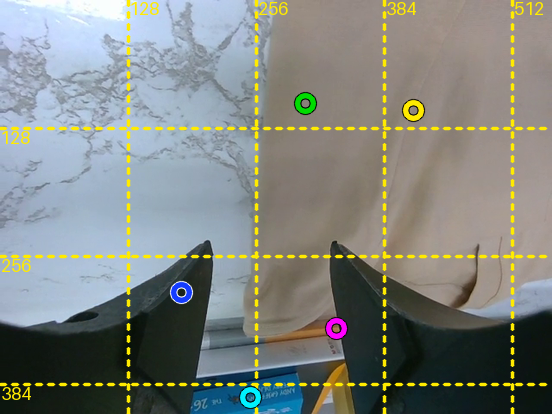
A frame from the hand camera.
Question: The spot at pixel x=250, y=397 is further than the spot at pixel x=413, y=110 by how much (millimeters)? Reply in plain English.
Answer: Around 94 mm deeper.

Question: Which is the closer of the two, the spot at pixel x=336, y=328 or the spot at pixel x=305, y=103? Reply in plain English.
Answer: The spot at pixel x=305, y=103 is closer.

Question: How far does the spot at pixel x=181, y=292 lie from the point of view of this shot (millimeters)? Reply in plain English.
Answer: 102 mm, roughly.

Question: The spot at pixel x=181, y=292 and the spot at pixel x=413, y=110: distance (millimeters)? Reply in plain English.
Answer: Around 150 mm, point to point.

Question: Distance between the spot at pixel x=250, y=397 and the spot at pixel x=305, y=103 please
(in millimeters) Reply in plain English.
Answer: Close to 235 mm.

